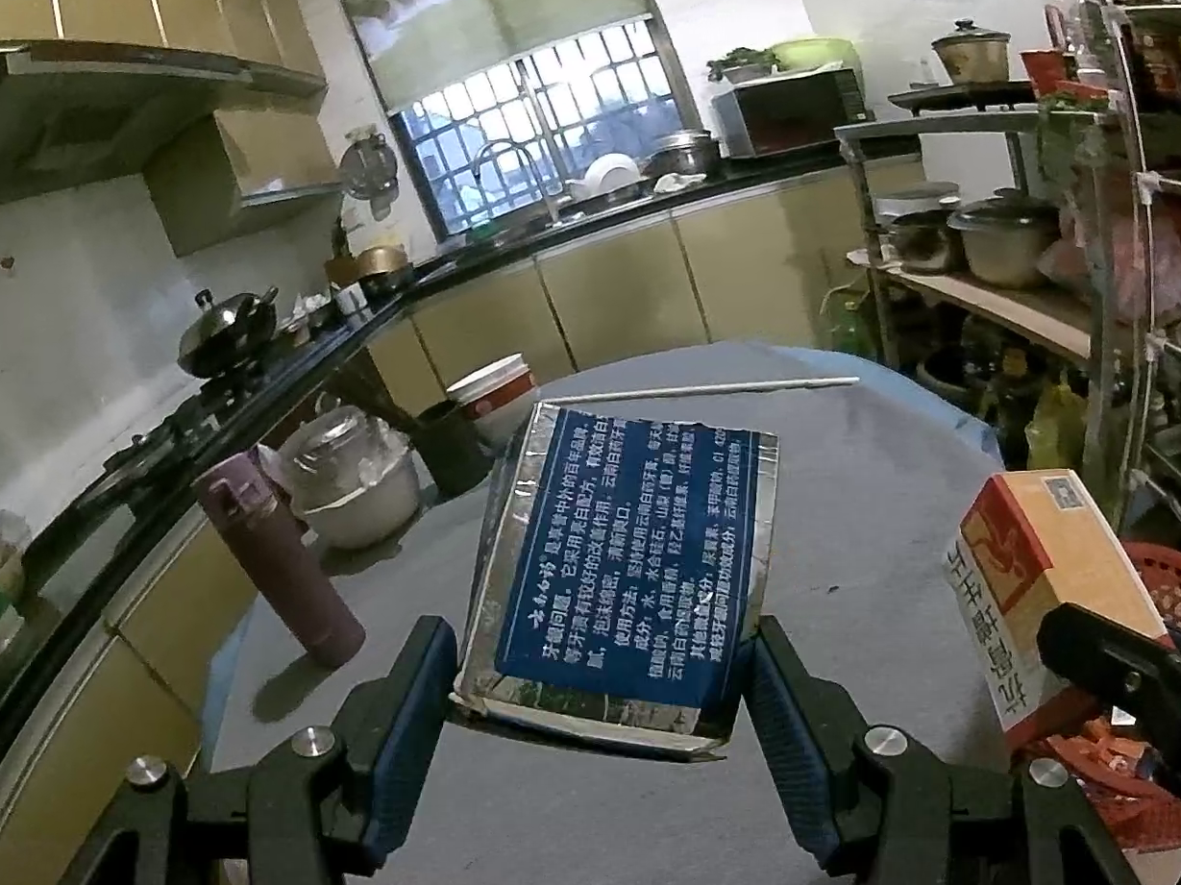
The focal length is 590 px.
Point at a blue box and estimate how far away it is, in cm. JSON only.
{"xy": [627, 561], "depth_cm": 10.9}
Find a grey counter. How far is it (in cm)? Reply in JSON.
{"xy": [593, 864], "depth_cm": 27.9}
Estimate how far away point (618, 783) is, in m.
0.32
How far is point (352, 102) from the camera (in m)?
1.82
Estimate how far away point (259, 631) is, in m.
0.61
